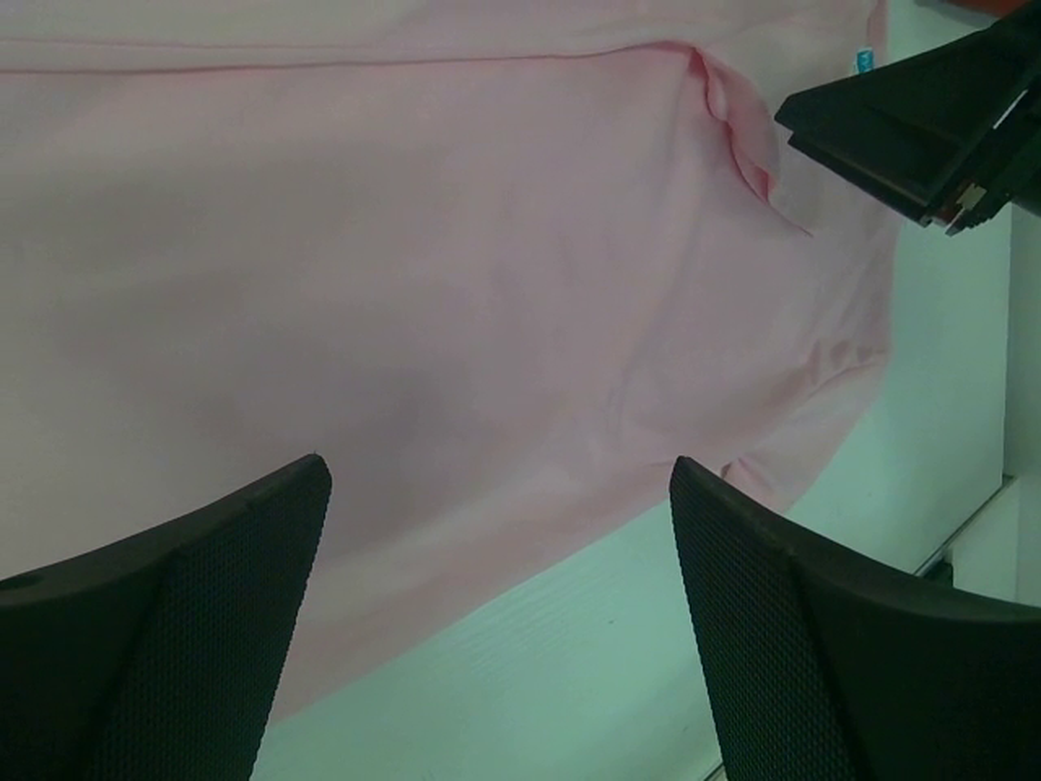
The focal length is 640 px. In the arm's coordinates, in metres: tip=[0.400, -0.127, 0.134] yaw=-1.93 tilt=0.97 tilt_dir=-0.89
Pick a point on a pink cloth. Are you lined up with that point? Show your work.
Pink cloth: pixel (472, 261)
Going straight down, the gripper lands at: (321, 414)
Offset right in the image ≈ 0.067 m
Offset up in the image ≈ 0.063 m
Image right, in the arm's axes = (cos(yaw), sin(yaw)) = (cos(-1.93), sin(-1.93)) = (-0.352, -0.936)
Image up, in the arm's axes = (-sin(yaw), cos(yaw)) = (0.936, -0.352)
Move = offset right × image right + offset up × image up = 0.067 × (-0.352, -0.936) + 0.063 × (0.936, -0.352) = (0.035, -0.085) m
Goal = tip + move = (0.400, -0.127) + (0.035, -0.085) = (0.435, -0.212) m
Length of the move = √(0.035² + (-0.085)²) = 0.092 m
Lined up (within 0.02 m)? 0.092 ≥ 0.02, so no
